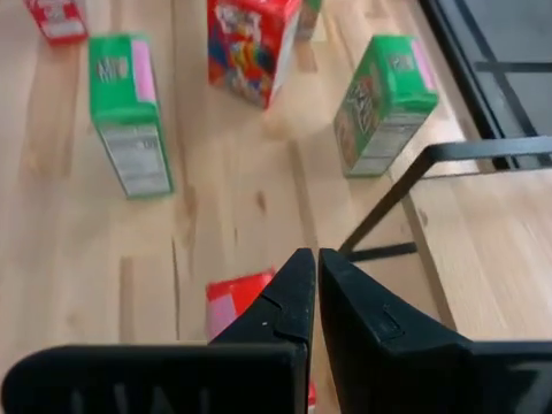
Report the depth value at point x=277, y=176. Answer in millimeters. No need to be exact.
377
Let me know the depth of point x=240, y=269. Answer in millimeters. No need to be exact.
331
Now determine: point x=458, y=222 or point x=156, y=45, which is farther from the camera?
point x=156, y=45
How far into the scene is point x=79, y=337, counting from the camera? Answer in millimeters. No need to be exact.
291
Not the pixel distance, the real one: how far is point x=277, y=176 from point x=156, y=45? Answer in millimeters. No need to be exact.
211
